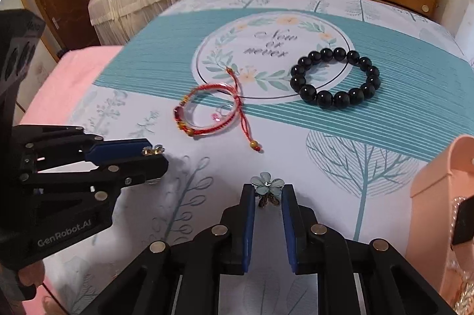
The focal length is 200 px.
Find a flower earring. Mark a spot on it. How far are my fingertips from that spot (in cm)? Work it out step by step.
Where the fingertips would meet: pixel (267, 197), depth ≈ 12.9 cm
Flower earring: pixel (266, 184), depth ≈ 12.5 cm
Forward = object depth - fingertip depth = 12.5 - 12.9 = -0.4 cm
Right of the fingertips ≈ -0.1 cm
Down from the fingertips ≈ -1.0 cm
Straight-line distance = √(forward² + right² + down²) = √((-0.4)² + (-0.1)² + (-1.0)²) = 1.1 cm
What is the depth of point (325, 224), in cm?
12.5
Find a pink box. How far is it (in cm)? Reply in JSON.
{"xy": [433, 176], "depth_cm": 9.8}
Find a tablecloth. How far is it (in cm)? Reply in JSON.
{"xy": [373, 127], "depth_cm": 15.8}
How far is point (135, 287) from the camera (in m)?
0.042
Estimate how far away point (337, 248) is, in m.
0.062
